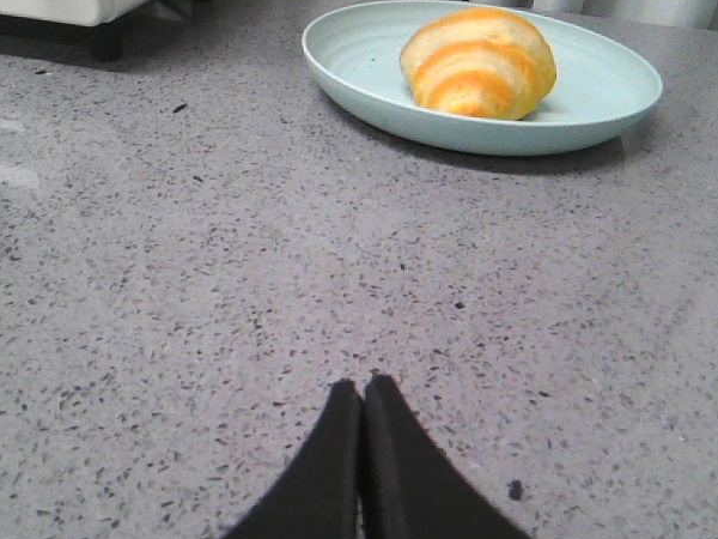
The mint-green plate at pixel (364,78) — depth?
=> Approximately 35.8 centimeters
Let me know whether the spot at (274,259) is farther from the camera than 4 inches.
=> Yes
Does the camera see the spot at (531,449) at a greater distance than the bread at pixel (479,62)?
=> No
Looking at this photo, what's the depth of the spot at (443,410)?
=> Approximately 16.9 centimeters
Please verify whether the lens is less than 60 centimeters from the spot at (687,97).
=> Yes
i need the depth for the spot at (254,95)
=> Approximately 33.5 centimeters
